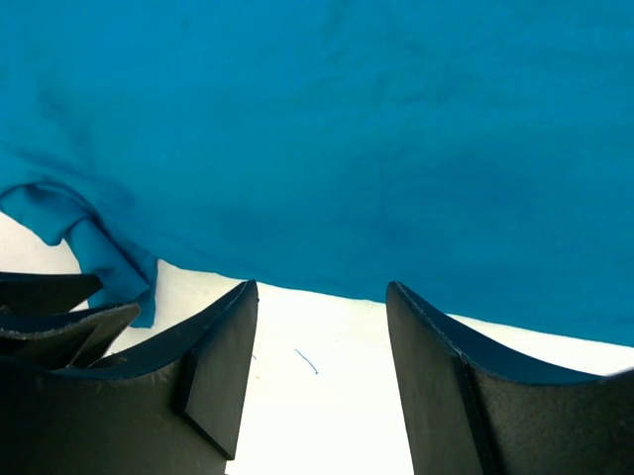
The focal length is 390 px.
- Along the viewing direction, how far away is the spot at pixel (33, 187) (inches)? Roughly is fine.
- 12 inches.
- Taking depth into account, what's the distance between the spot at pixel (406, 82) and the spot at pixel (33, 187) (inches)? Roughly is fine.
- 12 inches.
- Could you estimate how far the spot at pixel (302, 348) is from the camera (inches)? Roughly is fine.
- 11 inches.
- how far between the spot at pixel (488, 316) and the spot at pixel (302, 348)
Measure in inches. Roughly is fine.
- 5 inches.
- Camera-to-spot at pixel (223, 27) range (inches)? Roughly is fine.
- 9 inches.
- how far apart the spot at pixel (412, 432) and the spot at pixel (225, 89)
Measure in inches. Roughly is fine.
- 9 inches.
